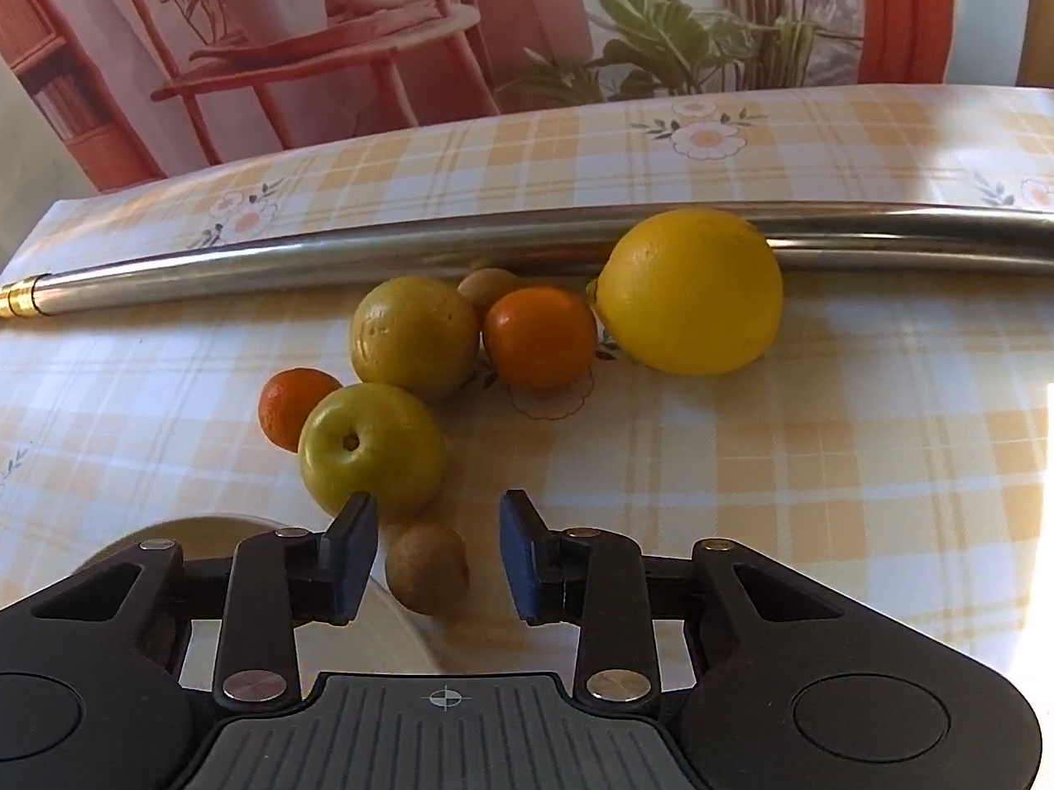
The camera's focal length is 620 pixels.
[INFO] the small brown fruit located at 427,571 breadth: 24 mm.
